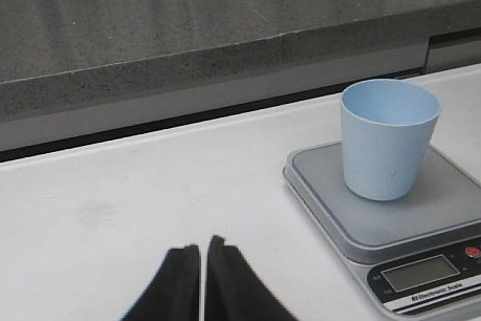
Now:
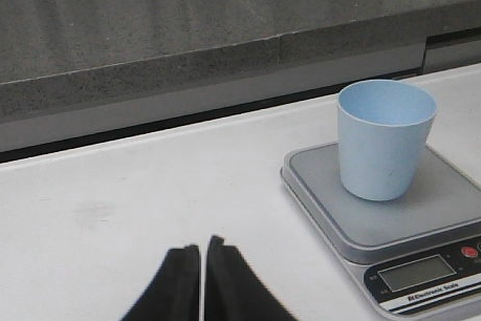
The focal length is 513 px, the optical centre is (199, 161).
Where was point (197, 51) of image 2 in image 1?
[199, 51]
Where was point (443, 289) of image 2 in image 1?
[447, 289]
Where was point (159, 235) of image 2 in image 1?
[162, 235]
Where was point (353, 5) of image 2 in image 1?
[356, 5]
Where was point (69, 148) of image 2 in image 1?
[71, 147]
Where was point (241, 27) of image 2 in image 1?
[243, 26]
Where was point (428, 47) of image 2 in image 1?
[430, 47]
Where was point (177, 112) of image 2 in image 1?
[179, 111]
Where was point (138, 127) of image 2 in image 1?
[141, 126]
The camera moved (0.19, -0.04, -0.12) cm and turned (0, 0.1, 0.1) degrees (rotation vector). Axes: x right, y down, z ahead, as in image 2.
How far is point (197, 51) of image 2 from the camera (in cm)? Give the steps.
In image 1: (199, 51)
Lens distortion: small
With the camera's turn undone = (199, 51) rotated by (0, -0.1, -0.1) degrees = (198, 51)
Parallax in x = 198 - 197 = 1 px, too small to triangulate
Depth by eye: about 58.3 cm
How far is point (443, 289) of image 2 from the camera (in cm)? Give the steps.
In image 1: (447, 289)
Lens distortion: small
With the camera's turn undone = (447, 289) rotated by (0, -0.1, -0.1) degrees = (446, 288)
Parallax in x = 446 - 443 = 3 px, too small to triangulate
Depth by eye: about 37.9 cm
